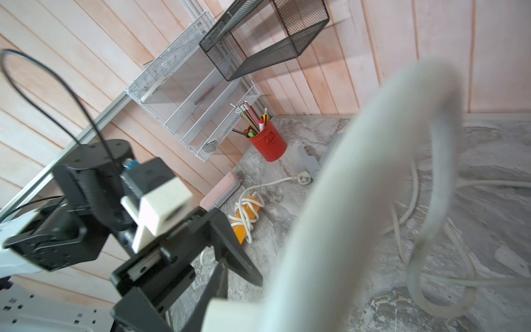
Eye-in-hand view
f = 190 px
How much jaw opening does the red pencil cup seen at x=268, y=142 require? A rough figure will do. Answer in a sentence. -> I'd say 109 millimeters.
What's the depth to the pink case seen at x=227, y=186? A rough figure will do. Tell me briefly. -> Approximately 661 millimeters.
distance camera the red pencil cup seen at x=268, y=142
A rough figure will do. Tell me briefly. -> 590 millimeters, roughly.
